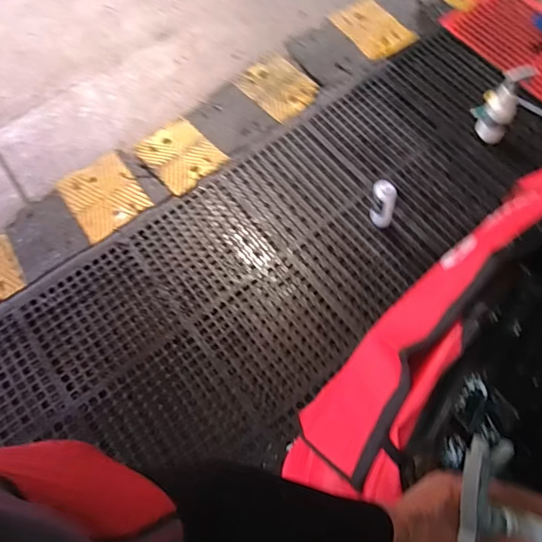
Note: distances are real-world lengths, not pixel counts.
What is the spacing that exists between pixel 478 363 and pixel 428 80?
1465mm

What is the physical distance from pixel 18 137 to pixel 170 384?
1.153 metres

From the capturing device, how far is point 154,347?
1471 mm

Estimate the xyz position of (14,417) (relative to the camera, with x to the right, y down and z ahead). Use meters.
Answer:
(-0.717, 0.411, 1.418)

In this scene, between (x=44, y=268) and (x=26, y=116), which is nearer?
(x=44, y=268)

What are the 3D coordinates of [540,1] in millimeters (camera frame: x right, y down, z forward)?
(1097, -1098, 1715)

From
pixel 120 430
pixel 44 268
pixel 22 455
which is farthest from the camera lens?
pixel 44 268

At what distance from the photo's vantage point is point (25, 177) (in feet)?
5.645

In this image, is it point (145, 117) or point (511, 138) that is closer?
point (511, 138)

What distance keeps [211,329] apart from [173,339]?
12.1 centimetres

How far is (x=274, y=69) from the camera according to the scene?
1842mm

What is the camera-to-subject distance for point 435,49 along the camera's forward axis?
178.3 centimetres

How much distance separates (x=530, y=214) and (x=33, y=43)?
2.123 metres

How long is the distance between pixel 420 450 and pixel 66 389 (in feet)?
3.799

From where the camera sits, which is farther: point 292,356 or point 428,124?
point 428,124

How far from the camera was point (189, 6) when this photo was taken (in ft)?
6.651

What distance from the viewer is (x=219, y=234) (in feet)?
5.252

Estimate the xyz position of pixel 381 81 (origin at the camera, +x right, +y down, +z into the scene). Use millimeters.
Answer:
(443, -753, 1754)

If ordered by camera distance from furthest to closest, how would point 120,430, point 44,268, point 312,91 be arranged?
point 312,91 > point 44,268 > point 120,430

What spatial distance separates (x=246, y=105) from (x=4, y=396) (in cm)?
124.3

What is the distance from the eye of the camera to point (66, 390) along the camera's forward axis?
1.427 m

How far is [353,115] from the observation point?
1.719 m

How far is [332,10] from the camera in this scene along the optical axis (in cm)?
194.5
